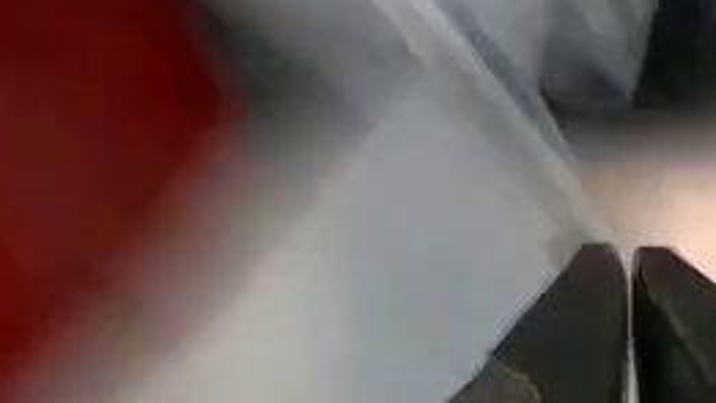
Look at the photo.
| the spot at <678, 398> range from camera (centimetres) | 7.8 |
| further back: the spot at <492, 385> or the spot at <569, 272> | spot at <569, 272> |
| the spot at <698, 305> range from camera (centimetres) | 8.3 |
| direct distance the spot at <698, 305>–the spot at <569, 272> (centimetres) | 1.5 |
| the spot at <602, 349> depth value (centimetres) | 7.5 |
